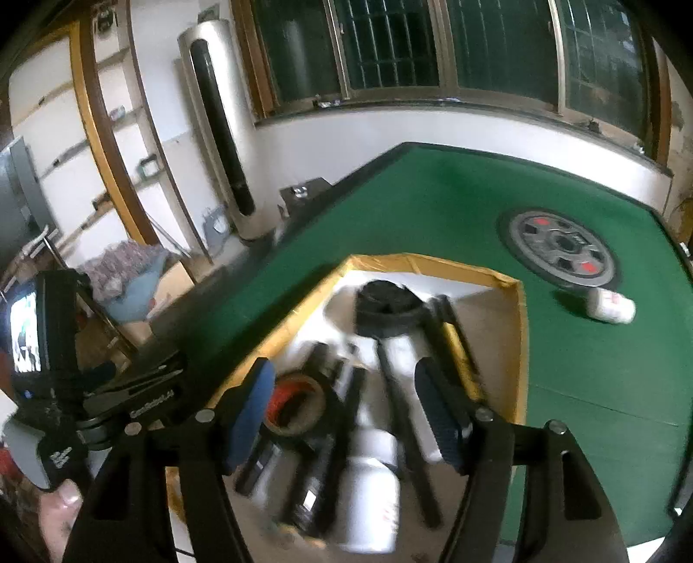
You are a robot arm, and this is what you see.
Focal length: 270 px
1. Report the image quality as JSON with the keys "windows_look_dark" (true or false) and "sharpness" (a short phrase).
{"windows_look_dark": true, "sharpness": "somewhat soft, with smeared fine detail"}
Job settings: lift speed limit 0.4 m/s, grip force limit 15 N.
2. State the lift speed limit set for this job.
The lift speed limit is 0.4 m/s.
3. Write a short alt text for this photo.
A gripper reaches over a box of assorted items on a green table in a room with wide windows.
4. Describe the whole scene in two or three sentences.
A box with tan edges sits on a green table and holds dark rods, a roll of tape, a white bottle and other items. A round dark object with red marks and a small white cylinder lie on the table outside the box. Windows and a white wall are behind the table, with shelves and a tall silver appliance to the left.
5. Estimate the camera's range to the point at (563, 271). Tell me briefly.
The camera is 27.9 cm from the point at (563, 271).
